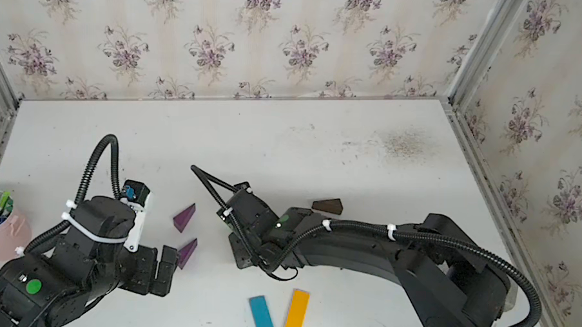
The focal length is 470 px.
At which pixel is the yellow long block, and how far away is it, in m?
(295, 317), 0.869 m
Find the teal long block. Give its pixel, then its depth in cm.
(259, 307), 86.7 cm
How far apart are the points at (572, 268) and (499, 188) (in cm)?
24.7
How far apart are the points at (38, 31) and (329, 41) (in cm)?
69.5
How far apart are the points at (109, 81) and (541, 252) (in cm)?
105.8
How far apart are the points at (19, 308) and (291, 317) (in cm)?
54.4
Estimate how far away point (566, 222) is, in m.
0.92
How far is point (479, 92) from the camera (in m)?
1.21
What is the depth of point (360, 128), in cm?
118.0
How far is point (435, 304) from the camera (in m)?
0.49
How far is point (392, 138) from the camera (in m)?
1.15
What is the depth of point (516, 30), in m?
1.05
